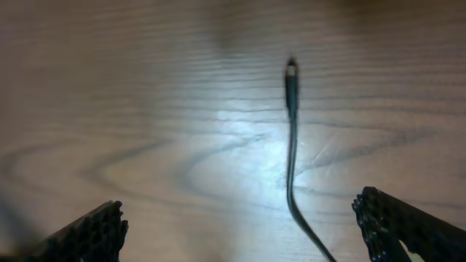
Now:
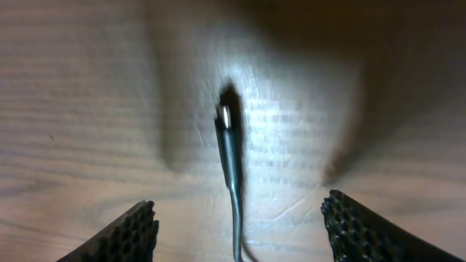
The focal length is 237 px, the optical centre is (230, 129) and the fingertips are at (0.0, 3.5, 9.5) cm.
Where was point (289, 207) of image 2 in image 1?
[320, 150]
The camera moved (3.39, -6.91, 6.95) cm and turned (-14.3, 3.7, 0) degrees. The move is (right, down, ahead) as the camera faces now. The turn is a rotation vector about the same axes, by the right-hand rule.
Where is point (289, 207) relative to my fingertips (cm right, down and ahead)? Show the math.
Same point in image 1: (320, 150)
Lens distortion: small
Corrected for the turn = (320, 150) rotated by (14.3, -3.7, 0) degrees = (304, 91)
Disparity in y = 91 - 207 = -116 px
Pixels from centre = 91 - 129 = -38 px
Depth = (focal length * move down - pixels from centre * move ahead) / disparity = (237 * (-6.91) - (-38) * 6.95) / (-116) = (-1637.67 - (-264.1)) / (-116) = -1373.57 / (-116) = 11.8 cm
Right of the camera = (x - centre x) * depth / focal length = (289 - 230) * 11.8 / 237 = 2.9 cm
Down from the camera = (y - centre y) * depth / focal length = (207 - 129) * 11.8 / 237 = 3.9 cm
From the fingertips = (right, down, depth) - fingertips = (2.9, 3.9, 11.8) - (0.0, 3.5, 9.5) = (2.9, 0.4, 2.3) cm
Between the fingers? no
